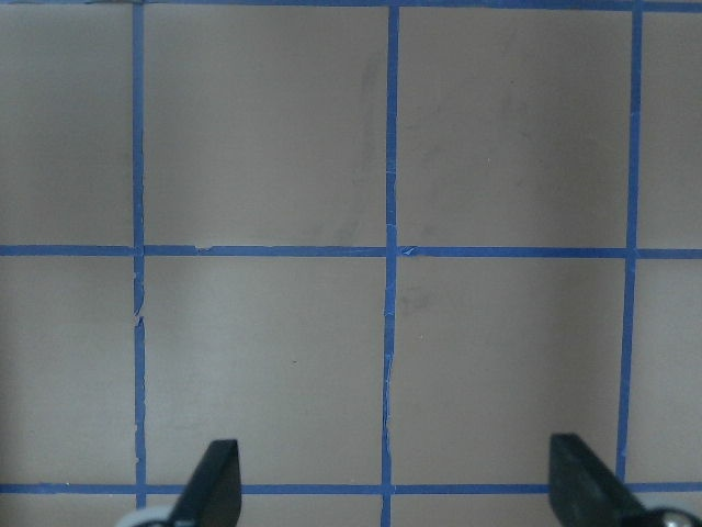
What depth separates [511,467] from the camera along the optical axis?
0.51m

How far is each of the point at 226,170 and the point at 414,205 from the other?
182 mm

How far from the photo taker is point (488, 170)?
0.49m

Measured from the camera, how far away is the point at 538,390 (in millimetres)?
502

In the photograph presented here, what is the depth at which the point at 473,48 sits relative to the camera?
480mm

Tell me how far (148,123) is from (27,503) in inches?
15.47

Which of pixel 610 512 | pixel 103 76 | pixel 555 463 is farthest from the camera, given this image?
pixel 103 76

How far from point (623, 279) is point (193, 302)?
41.9cm

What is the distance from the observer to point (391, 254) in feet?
1.61

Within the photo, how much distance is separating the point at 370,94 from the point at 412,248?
0.15 meters

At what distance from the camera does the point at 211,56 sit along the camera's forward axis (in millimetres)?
478

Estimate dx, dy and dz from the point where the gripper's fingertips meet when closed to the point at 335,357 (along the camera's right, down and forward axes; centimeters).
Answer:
(-2.9, 3.2, 33.7)

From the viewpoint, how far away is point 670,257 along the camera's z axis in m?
0.50

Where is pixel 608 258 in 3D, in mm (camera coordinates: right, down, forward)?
(249, -7, 495)

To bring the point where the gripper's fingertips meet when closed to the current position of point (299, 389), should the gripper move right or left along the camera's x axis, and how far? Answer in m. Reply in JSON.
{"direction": "left", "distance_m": 0.064}

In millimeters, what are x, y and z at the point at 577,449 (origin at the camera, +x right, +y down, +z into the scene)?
(59, 48, 133)

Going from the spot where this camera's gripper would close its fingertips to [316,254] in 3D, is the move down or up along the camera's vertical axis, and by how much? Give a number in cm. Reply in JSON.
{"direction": "up", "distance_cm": 6.8}

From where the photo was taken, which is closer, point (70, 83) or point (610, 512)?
point (610, 512)

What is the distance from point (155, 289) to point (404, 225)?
248mm

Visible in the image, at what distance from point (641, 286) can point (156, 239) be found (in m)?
0.47

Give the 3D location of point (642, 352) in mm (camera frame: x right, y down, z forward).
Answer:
(286, 87, 502)

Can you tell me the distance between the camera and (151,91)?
480 millimetres

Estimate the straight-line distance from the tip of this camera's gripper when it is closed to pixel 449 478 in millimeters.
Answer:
388

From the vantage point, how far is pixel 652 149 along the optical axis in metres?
0.49

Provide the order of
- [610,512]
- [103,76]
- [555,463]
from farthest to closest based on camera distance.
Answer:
1. [103,76]
2. [555,463]
3. [610,512]

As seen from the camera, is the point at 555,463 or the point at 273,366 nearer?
the point at 555,463

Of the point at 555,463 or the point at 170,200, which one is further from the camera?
the point at 170,200
